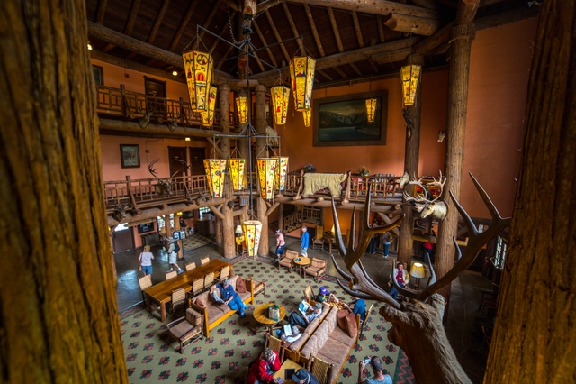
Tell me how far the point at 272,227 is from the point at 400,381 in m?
11.6

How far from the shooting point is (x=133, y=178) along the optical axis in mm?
11539

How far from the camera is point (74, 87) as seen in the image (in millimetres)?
554

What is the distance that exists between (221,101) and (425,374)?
10.5 meters

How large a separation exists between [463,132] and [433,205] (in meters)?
2.00

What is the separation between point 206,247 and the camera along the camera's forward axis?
43.0 feet

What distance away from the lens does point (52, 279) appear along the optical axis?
0.54 meters

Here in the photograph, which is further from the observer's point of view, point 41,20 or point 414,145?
point 414,145

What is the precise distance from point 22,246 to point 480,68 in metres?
9.84

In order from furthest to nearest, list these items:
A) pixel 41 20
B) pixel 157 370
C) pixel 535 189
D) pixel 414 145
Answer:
1. pixel 414 145
2. pixel 157 370
3. pixel 535 189
4. pixel 41 20

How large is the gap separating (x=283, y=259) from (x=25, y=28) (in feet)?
35.5

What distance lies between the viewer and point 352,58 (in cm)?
906

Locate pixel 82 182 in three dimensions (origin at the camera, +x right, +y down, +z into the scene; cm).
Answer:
(-47, -2, 59)

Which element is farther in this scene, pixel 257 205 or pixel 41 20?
pixel 257 205

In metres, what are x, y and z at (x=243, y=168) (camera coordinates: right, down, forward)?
(-1.10, -0.59, 6.35)

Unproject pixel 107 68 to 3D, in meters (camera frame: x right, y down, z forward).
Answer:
(-7.12, -4.85, 10.14)

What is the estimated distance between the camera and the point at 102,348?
0.65 metres

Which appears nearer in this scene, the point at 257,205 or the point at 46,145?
the point at 46,145

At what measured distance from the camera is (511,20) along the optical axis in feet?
22.1

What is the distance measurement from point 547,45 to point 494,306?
27.1ft

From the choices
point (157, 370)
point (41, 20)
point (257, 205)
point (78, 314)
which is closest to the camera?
point (41, 20)

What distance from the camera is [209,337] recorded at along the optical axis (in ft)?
22.1

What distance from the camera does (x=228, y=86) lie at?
1058 cm
